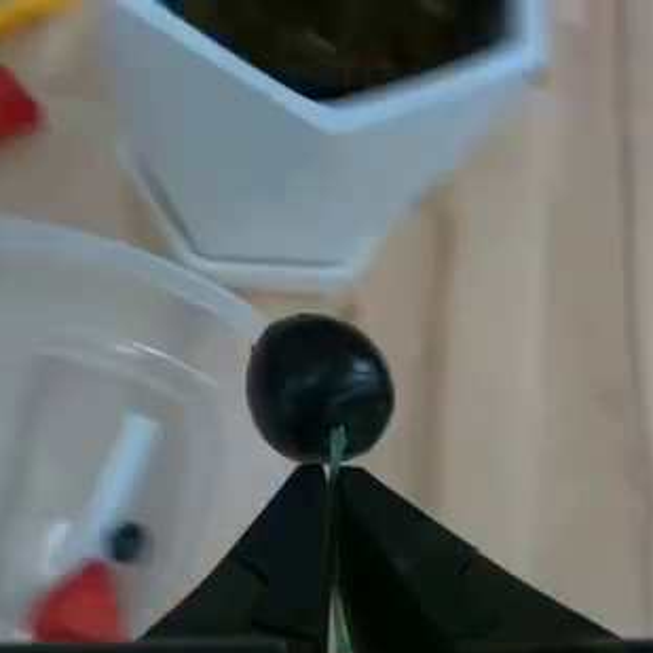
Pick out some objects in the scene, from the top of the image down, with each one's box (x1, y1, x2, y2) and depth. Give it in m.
white plant pot: [101, 0, 547, 292], 0.225 m
small black ball: [247, 315, 395, 463], 0.111 m
small black ball: [108, 522, 146, 564], 0.263 m

